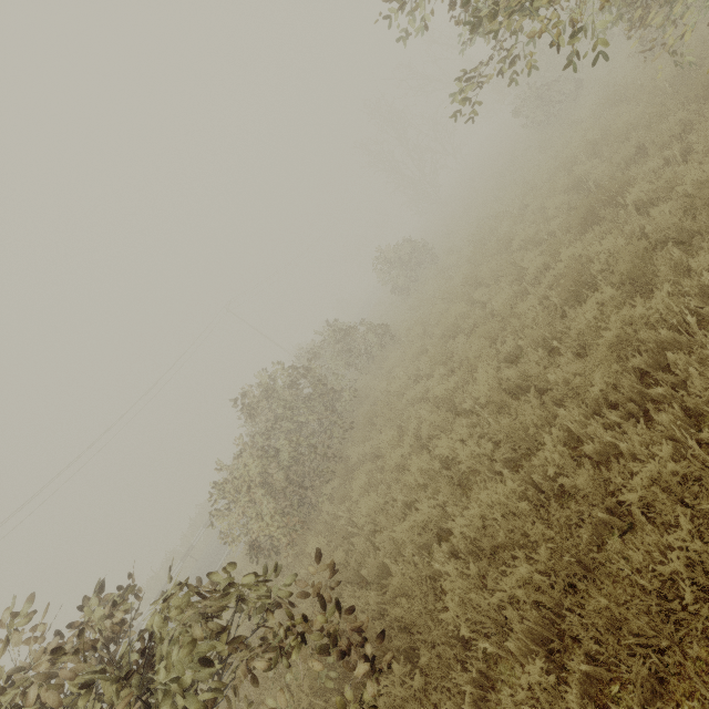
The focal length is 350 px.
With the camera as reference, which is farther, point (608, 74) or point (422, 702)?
point (608, 74)

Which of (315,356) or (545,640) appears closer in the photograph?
(545,640)

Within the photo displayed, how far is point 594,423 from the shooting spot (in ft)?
12.4

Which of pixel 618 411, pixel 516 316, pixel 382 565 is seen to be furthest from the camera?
pixel 516 316

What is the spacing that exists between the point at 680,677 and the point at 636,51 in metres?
14.6

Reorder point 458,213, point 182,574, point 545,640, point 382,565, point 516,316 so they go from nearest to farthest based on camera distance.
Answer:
point 545,640 → point 382,565 → point 516,316 → point 458,213 → point 182,574

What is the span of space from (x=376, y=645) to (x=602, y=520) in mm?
2584

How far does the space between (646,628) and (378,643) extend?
251 cm

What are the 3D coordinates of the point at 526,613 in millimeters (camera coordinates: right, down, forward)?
(1473, 2212, 3031)

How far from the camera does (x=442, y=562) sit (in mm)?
4301

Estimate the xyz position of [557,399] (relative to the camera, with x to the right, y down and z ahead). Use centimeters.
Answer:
(263, 58, 459)

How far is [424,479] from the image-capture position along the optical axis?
5.62 m

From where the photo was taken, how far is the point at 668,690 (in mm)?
2293

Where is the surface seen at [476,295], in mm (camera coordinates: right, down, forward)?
(3135, -1518, 9078)

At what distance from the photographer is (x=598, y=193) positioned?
20.6ft

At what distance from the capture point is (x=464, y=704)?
319 centimetres

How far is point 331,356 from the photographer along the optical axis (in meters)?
13.8

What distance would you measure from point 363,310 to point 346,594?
28.2 m

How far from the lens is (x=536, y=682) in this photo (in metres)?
2.68

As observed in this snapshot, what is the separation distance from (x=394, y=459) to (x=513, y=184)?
38.2 feet

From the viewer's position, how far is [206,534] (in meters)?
23.2

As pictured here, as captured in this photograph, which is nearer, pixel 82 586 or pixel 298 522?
pixel 298 522
